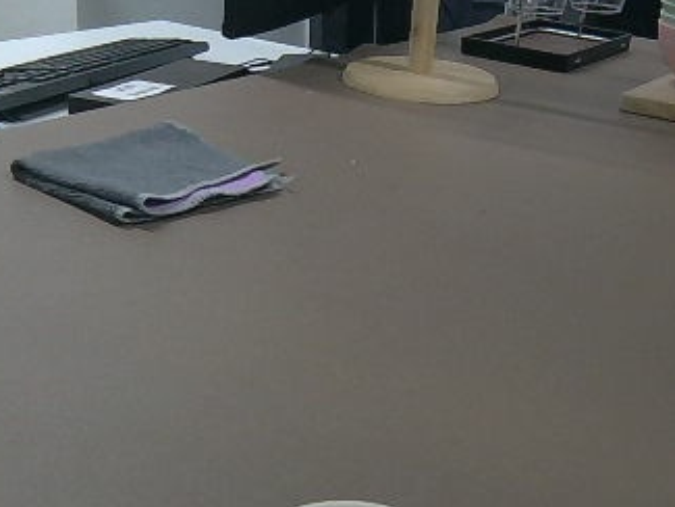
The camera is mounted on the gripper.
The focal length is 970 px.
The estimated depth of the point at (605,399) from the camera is 39.1 centimeters.
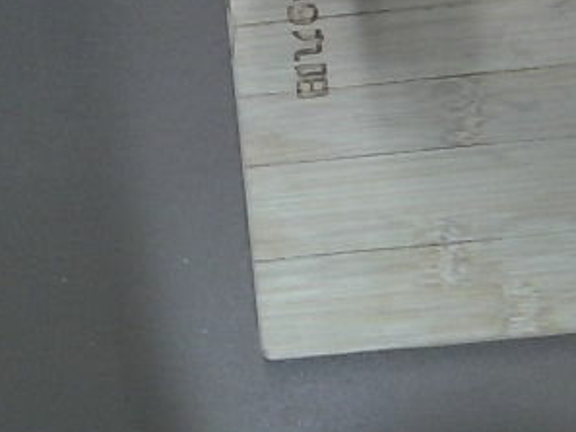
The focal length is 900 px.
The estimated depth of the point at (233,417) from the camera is 31.7 centimeters.
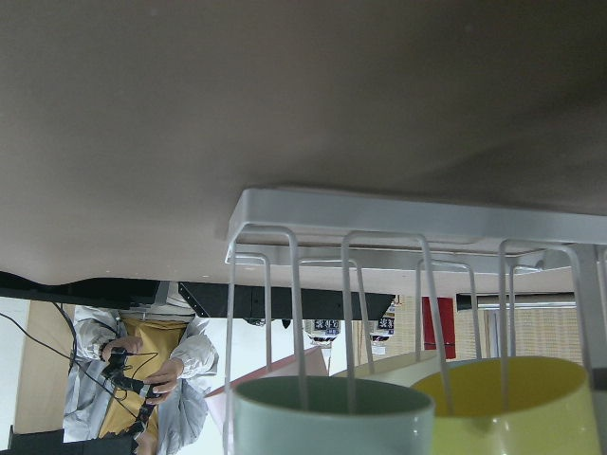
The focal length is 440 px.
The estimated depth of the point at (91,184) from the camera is 17.4 centimeters.
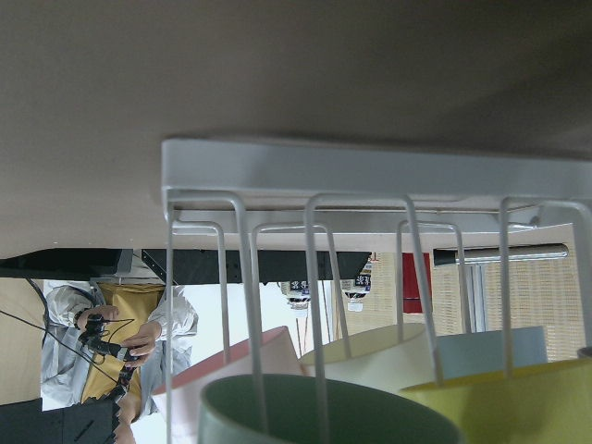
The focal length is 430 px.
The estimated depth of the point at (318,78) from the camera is 8.9 centimeters.
